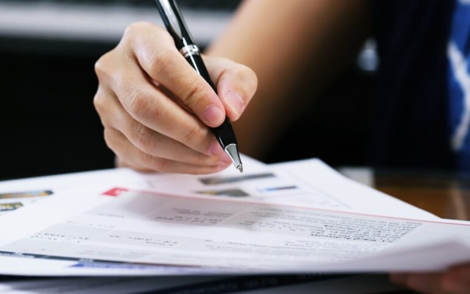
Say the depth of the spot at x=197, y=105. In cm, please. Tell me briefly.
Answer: 46.6 cm.
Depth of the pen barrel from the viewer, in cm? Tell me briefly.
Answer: The depth is 47.4 cm.
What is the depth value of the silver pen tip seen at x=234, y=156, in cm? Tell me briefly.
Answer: Roughly 46.8 cm.
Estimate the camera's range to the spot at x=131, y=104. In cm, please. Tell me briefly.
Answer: Close to 48.0 cm.
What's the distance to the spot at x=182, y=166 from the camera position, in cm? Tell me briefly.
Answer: Approximately 50.9 cm.
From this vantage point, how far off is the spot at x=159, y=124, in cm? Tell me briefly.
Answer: The depth is 47.4 cm.
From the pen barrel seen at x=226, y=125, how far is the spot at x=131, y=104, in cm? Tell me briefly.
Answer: Around 5.6 cm, point to point.
